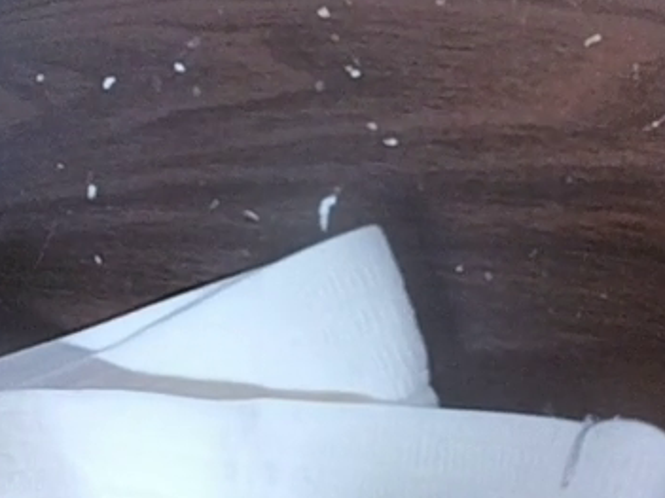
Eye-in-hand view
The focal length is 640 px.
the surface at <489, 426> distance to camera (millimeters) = 88
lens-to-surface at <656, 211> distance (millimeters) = 92
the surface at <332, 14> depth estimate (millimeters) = 119
